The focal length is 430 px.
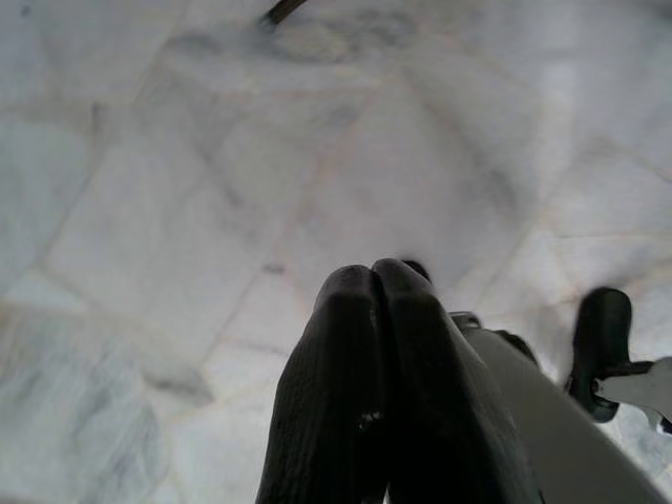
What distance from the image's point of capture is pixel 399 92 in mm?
622

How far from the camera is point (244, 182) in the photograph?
25.46 inches

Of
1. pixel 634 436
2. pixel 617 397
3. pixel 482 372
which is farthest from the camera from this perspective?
pixel 634 436

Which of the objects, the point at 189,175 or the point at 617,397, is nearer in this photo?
the point at 617,397

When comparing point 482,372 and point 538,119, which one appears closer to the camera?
point 482,372

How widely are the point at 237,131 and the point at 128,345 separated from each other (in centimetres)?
37.8

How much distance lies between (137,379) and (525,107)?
2.363 feet

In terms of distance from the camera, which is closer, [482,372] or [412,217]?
[482,372]

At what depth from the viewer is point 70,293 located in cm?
67.5

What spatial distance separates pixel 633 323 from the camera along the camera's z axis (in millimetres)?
600

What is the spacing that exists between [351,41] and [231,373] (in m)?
0.534

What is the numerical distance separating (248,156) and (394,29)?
28.5 centimetres

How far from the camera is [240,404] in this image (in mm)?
659

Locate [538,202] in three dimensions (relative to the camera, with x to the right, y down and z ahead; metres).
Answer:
(0.289, -0.068, 0.609)

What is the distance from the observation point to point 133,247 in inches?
26.24

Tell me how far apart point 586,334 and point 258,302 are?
0.478 metres

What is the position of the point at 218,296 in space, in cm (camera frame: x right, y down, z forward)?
(-18.4, 7.4, 65.7)

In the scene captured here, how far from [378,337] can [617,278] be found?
2.183ft

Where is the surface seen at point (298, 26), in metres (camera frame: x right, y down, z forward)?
(-0.058, -0.331, 0.630)

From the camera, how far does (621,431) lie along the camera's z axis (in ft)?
1.969

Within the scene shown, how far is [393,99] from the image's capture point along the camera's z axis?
62.3cm

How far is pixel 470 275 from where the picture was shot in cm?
61.6

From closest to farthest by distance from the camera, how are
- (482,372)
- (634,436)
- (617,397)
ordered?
(482,372) → (617,397) → (634,436)
